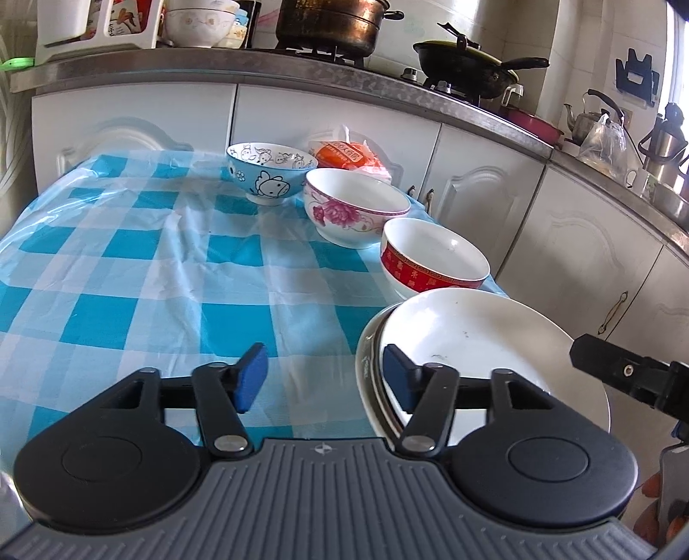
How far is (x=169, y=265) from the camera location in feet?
0.84

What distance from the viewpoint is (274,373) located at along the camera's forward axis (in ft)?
0.64

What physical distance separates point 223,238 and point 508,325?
27.6cm

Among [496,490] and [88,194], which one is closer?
[496,490]

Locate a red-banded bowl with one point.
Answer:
(430, 262)

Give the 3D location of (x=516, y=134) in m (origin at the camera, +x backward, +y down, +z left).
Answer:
(-0.597, -0.313, -0.433)

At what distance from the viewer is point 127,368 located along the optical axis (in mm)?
163

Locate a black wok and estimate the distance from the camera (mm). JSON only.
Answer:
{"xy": [469, 69], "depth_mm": 636}

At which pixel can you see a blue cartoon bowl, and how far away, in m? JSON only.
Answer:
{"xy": [271, 178], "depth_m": 0.347}

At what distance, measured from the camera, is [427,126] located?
55.8cm

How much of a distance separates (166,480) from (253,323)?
0.18 meters

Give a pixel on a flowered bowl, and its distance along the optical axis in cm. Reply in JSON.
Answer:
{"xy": [353, 211], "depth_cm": 30.4}

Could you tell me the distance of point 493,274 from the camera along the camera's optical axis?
0.89 meters

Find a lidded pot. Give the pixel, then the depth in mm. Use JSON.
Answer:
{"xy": [331, 21], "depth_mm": 516}

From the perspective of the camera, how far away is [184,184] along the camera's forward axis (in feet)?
1.31

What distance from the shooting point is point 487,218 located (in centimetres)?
74.5

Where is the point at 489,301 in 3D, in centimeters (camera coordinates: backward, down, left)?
(-23.8, 2.5, -13.2)

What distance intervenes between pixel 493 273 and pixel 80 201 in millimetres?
1004

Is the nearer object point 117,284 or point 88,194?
point 117,284

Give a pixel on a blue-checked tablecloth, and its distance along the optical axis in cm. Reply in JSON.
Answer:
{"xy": [128, 275], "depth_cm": 23.1}

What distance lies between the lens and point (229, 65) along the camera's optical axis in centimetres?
38.6

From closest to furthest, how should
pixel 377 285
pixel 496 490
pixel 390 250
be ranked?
1. pixel 496 490
2. pixel 390 250
3. pixel 377 285

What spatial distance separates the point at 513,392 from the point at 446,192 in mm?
652
